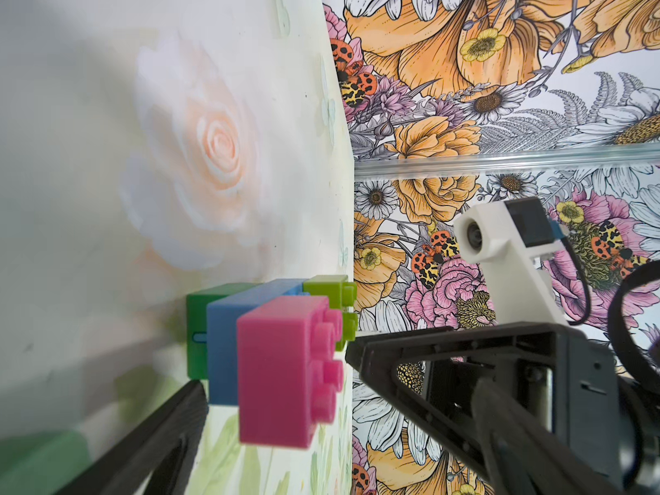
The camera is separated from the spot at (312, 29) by 24.2 centimeters.
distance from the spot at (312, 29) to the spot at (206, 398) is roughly 27.2 centimeters
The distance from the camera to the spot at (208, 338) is 9.1 centimeters.
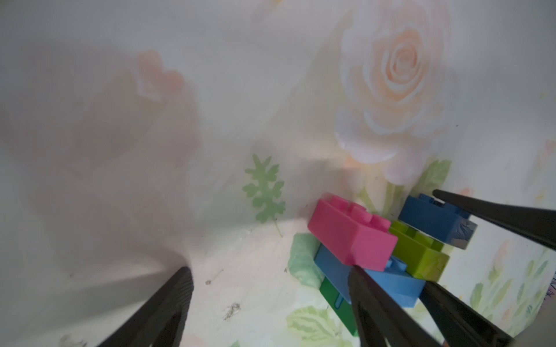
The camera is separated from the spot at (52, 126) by 6.7 centimeters.
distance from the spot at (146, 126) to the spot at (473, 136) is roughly 23.6 centimeters
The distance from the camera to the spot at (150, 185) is 8.2 centimeters.
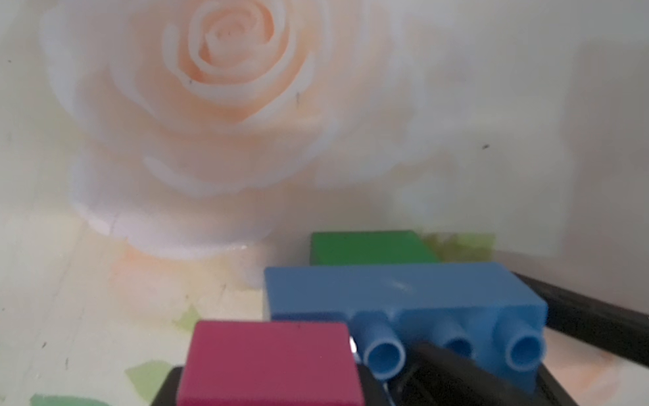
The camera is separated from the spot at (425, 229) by 14.6 centimeters.
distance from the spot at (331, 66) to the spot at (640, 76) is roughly 9.7 centimeters
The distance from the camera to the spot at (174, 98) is 11.6 centimeters.
